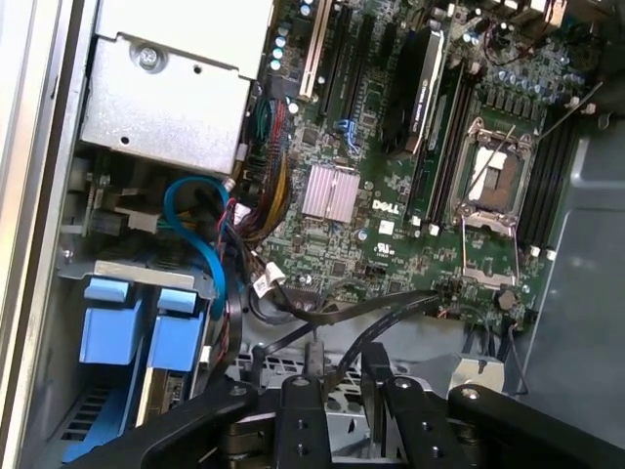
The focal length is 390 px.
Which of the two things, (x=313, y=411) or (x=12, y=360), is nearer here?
(x=313, y=411)

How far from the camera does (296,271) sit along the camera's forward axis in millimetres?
336

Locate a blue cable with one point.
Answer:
(204, 247)

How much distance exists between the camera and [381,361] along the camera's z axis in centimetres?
13.5

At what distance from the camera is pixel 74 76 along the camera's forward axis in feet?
0.490

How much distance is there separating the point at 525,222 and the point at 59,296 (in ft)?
1.281

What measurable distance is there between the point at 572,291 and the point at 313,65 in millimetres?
323

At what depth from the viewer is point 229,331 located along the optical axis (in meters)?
0.225

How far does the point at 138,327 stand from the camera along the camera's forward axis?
186mm

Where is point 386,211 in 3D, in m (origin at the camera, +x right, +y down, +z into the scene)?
(0.066, -0.024, 0.348)

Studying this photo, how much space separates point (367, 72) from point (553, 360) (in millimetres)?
328

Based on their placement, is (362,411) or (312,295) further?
(312,295)

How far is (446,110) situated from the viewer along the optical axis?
31.9 centimetres

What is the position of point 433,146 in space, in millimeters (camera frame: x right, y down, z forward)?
(102, -79, 327)

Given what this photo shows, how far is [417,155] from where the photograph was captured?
0.346m

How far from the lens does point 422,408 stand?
0.097 meters

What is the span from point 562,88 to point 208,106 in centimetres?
36.5

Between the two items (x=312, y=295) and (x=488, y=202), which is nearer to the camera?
(x=312, y=295)
